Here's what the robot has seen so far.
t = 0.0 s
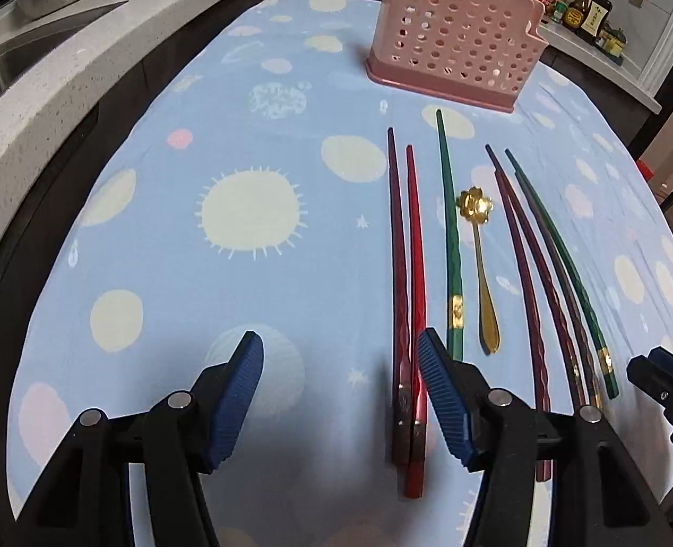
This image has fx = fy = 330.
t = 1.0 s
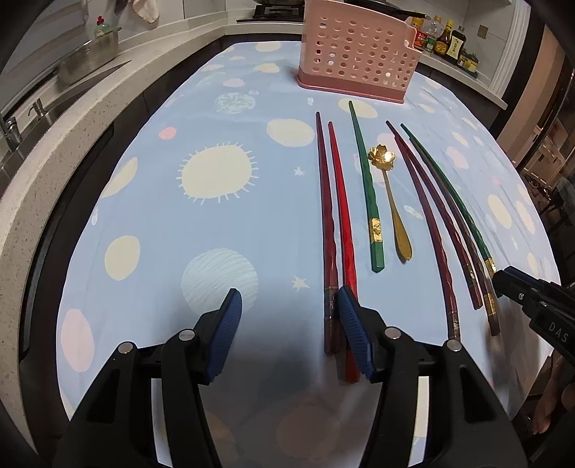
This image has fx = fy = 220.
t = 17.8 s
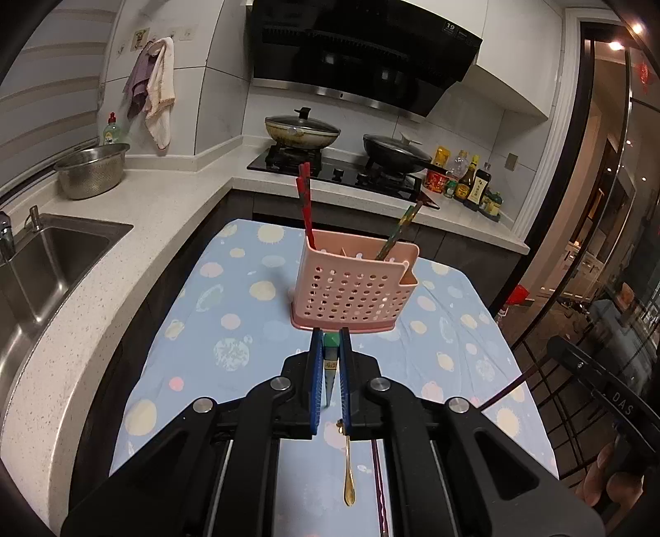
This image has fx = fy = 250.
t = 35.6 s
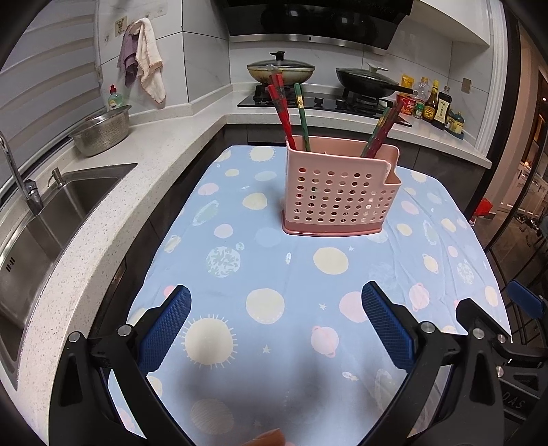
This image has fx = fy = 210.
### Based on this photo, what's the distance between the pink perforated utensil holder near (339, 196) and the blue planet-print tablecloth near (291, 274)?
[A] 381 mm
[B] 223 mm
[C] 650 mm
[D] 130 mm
[D] 130 mm

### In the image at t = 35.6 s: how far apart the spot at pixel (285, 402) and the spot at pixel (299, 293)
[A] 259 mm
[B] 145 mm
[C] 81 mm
[B] 145 mm

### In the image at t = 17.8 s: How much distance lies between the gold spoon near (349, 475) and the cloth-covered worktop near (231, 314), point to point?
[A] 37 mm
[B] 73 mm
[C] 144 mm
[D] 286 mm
[D] 286 mm

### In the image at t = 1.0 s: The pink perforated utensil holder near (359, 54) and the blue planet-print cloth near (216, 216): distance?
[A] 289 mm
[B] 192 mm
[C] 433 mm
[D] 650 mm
[A] 289 mm

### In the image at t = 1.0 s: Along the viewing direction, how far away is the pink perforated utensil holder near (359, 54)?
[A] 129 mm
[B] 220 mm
[B] 220 mm

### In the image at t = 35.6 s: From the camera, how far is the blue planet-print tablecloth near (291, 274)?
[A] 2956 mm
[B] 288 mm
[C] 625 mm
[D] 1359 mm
[B] 288 mm

